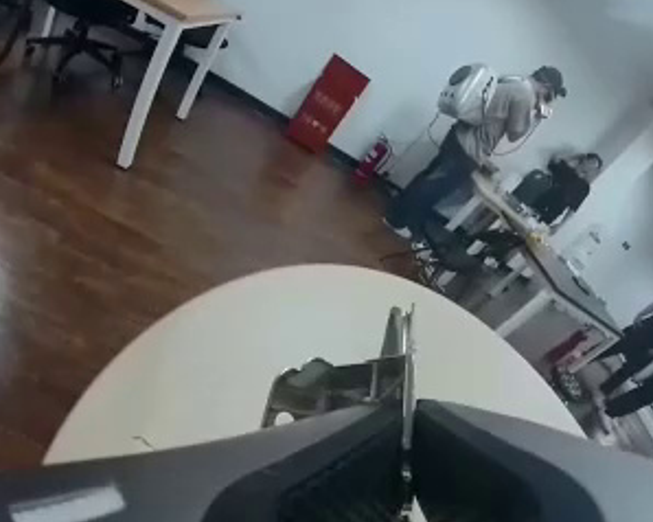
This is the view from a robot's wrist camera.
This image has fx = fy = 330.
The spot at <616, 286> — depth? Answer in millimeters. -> The z-distance from the camera to the spot at <616, 286> is 2732 mm.
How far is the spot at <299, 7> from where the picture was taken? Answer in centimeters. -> The range from the camera to the spot at <299, 7> is 181.4 cm.
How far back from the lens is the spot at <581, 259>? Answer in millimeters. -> The z-distance from the camera to the spot at <581, 259> is 2420 mm.
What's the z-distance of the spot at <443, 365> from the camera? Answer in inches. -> In camera coordinates, the spot at <443, 365> has a depth of 18.8 in.
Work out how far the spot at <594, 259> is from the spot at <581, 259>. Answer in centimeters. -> The distance separating the spot at <594, 259> and the spot at <581, 259> is roughly 38.4 cm.
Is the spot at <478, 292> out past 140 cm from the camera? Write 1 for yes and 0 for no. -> 1
